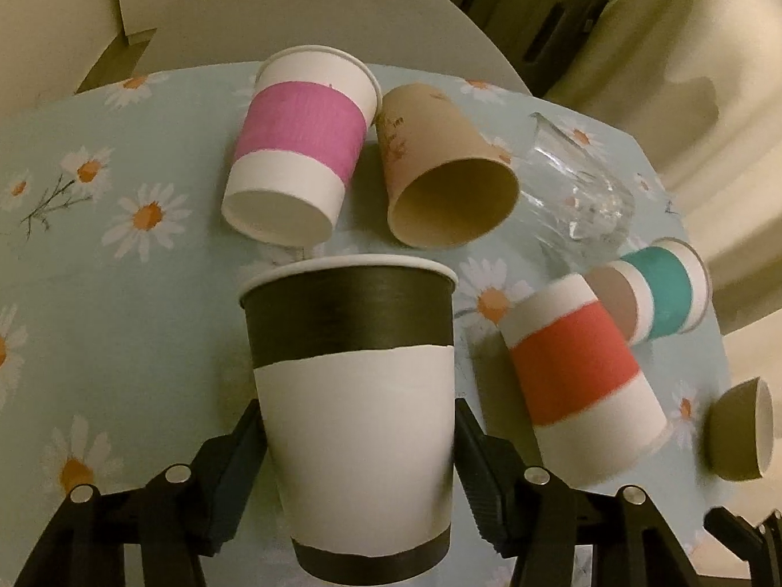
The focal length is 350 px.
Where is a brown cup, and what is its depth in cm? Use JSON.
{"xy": [452, 188], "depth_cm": 18.5}
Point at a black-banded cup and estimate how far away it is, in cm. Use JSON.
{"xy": [353, 335], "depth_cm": 8.5}
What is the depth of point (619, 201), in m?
0.165
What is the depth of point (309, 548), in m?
0.089
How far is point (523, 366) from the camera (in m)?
0.155
